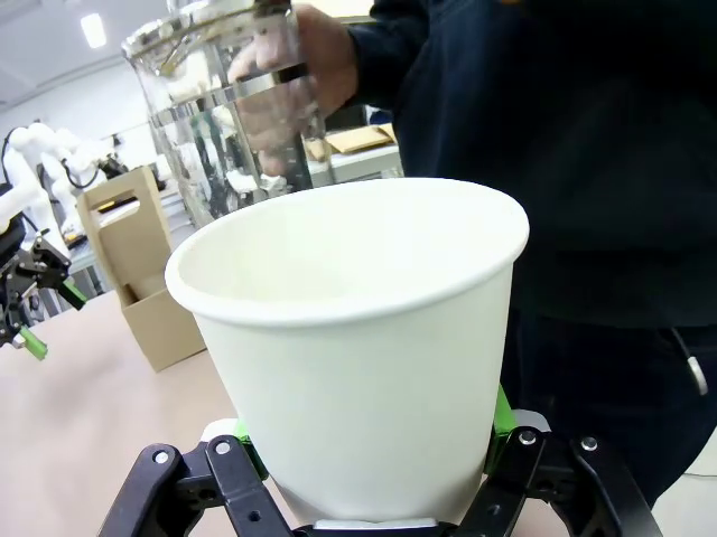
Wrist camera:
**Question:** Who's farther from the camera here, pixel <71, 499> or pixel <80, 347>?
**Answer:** pixel <80, 347>

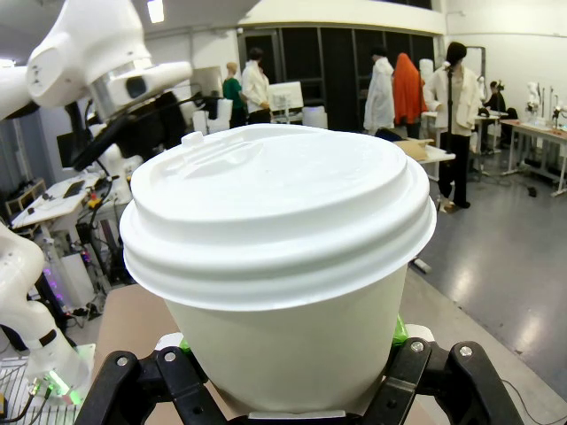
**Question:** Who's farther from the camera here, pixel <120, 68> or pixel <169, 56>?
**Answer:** pixel <169, 56>

